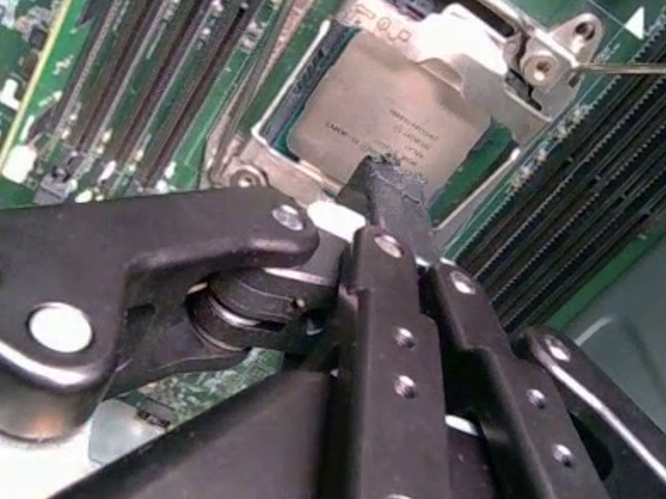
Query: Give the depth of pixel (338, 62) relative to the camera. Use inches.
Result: 6.6 inches
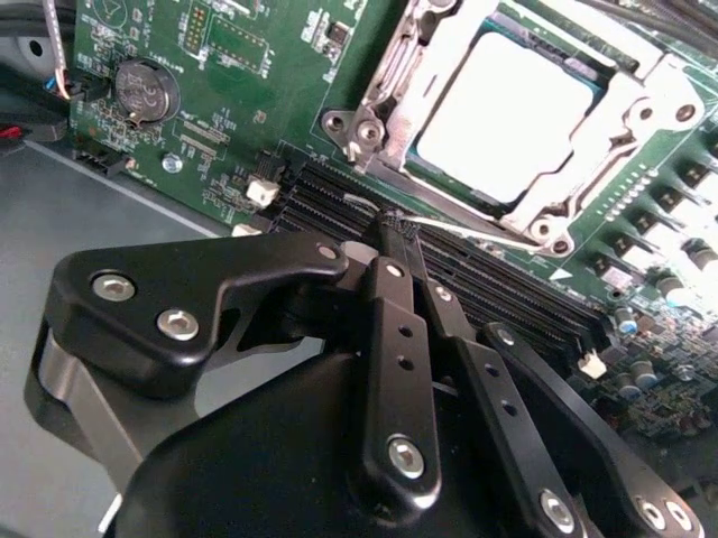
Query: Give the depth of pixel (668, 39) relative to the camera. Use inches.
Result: 4.9 inches
